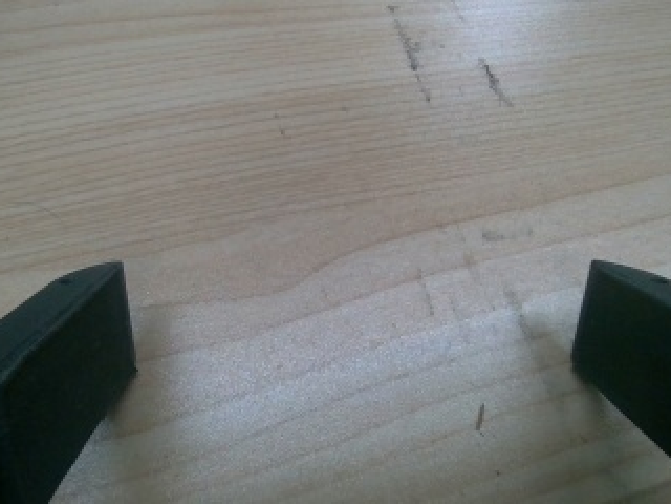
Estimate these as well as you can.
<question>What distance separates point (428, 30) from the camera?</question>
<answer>14.5 cm</answer>
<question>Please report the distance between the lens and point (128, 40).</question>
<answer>13.8 cm</answer>
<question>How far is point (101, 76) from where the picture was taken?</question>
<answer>13.1 cm</answer>
